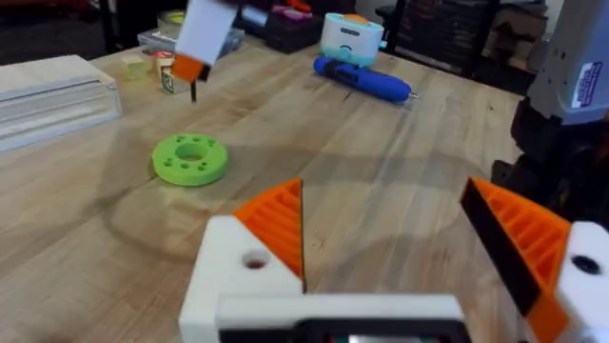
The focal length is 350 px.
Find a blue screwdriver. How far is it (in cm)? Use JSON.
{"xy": [377, 84], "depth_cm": 67.3}
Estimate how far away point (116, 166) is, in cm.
41.3
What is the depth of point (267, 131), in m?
0.53
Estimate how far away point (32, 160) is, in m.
0.40
